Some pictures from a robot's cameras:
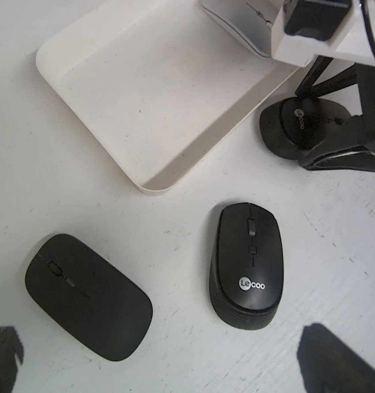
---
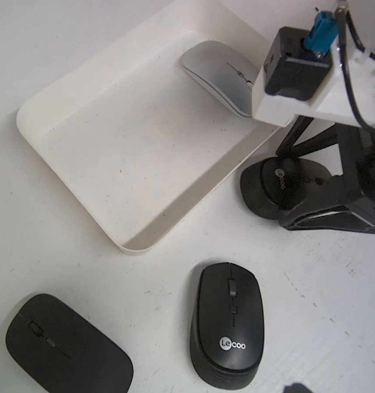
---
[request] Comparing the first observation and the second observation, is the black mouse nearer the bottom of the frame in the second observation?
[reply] yes
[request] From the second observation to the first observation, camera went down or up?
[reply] down
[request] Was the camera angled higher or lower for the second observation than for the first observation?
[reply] higher
